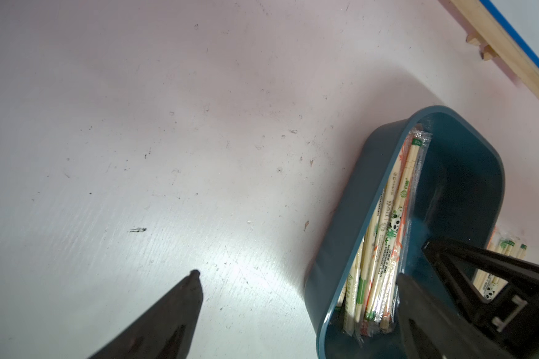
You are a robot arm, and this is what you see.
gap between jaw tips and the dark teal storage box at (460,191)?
roughly 0.272m
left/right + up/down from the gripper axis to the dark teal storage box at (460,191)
right 0.211m, down 0.053m
